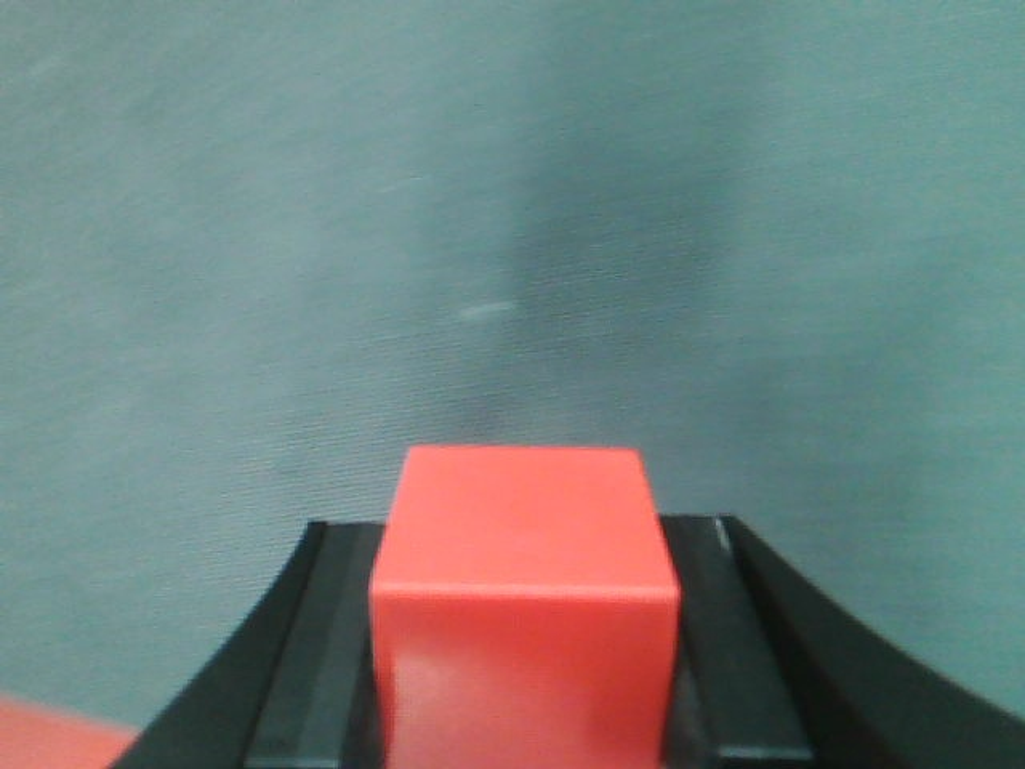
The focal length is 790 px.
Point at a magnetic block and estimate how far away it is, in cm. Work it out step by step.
Position in the image: (524, 588)
Opposite edges: (372, 607), (678, 607)
Span in pixels = 678 - 372 = 306 px
Actual span ≈ 3.3 cm
Distance from the camera = focal length × actual span / span in pixels = 790 × 3.3 / 306 = 8.5 cm
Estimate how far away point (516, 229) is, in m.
0.217
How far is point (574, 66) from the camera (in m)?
0.216
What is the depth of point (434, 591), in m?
0.083
